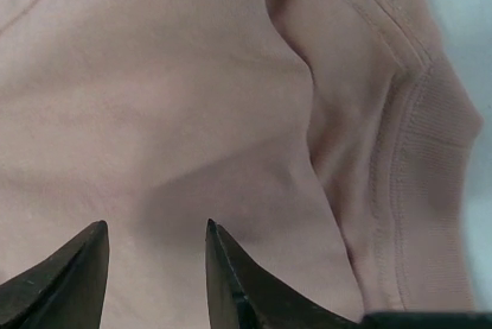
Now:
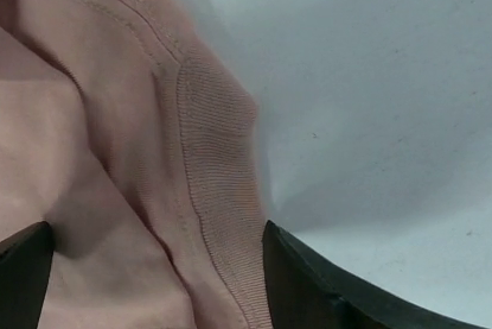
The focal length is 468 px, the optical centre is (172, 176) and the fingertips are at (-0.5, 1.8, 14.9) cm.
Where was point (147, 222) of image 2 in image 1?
[339, 220]
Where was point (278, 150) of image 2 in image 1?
[487, 166]
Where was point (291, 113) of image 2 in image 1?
out of view
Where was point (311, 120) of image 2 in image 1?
out of view
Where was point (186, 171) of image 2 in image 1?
[391, 174]
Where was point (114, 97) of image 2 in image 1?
[346, 96]
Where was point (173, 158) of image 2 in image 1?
[382, 160]
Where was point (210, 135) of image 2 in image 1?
[427, 142]
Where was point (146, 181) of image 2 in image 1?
[351, 179]
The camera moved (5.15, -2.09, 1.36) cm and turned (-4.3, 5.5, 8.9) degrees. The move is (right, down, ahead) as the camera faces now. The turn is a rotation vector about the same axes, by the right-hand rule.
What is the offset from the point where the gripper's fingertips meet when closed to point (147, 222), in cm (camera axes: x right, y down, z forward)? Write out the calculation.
Match in image 1: (339, 220)
Lens distortion: small
Corrected for the turn = (339, 220) rotated by (4.3, -5.5, -8.9) degrees = (292, 162)
Parallax in x = 292 - 147 = 145 px
Pixels from centre = 292 - 172 = 120 px
Depth = (focal length * move right - pixels from centre * move ahead) / parallax = (468 * 5.15 - 120 * 1.36) / 145 = (2410.2 - 163.2) / 145 = 2247 / 145 = 15.5 cm
Right of the camera = (x - centre x) * depth / focal length = (147 - 172) * 15.5 / 468 = -0.8 cm
Down from the camera = (y - centre y) * depth / focal length = (222 - 176) * 15.5 / 468 = 1.5 cm
From the fingertips = (right, down, depth) - fingertips = (-0.8, 1.5, 15.5) - (-0.5, 1.8, 14.9) = (-0.3, -0.3, 0.6) cm
If I closed now, would that point be between the fingertips? maybe
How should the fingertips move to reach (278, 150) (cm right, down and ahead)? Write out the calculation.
Match in image 1: (487, 166)
Lens distortion: small
Corrected for the turn = (487, 166) rotated by (4.3, -5.5, -8.9) degrees = (420, 89)
Parallax in x = 420 - 278 = 142 px
Pixels from centre = 420 - 172 = 248 px
Depth = (focal length * move right - pixels from centre * move ahead) / parallax = (468 * 5.15 - 248 * 1.36) / 142 = (2410.2 - 337.28) / 142 = 2072.92 / 142 = 14.6 cm
Right of the camera = (x - centre x) * depth / focal length = (278 - 172) * 14.6 / 468 = 3.3 cm
Down from the camera = (y - centre y) * depth / focal length = (150 - 176) * 14.6 / 468 = -0.8 cm
From the fingertips = (right, down, depth) - fingertips = (3.3, -0.8, 14.6) - (-0.5, 1.8, 14.9) = (3.8, -2.6, -0.3) cm
If I closed now, would that point be between the fingertips? no
